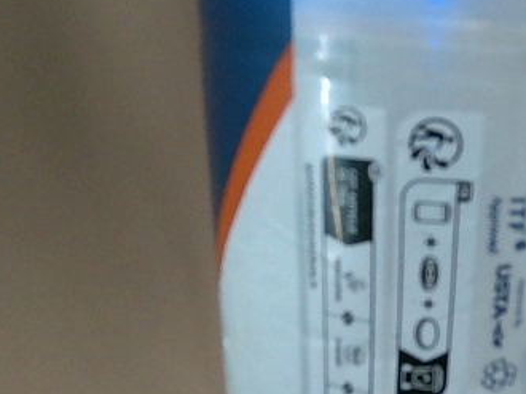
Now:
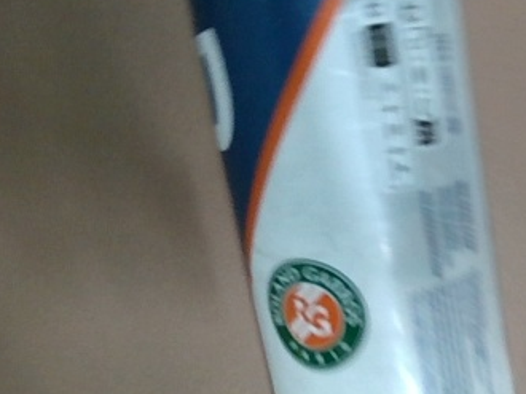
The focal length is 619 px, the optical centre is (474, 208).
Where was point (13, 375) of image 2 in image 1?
[171, 173]
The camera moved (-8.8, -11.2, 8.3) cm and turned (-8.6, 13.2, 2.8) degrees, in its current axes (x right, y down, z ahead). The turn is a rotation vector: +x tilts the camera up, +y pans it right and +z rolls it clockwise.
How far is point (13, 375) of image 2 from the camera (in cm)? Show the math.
Same point in image 1: (171, 173)
Lens distortion: too large to triangulate
Estimated depth ≈ 20.3 cm
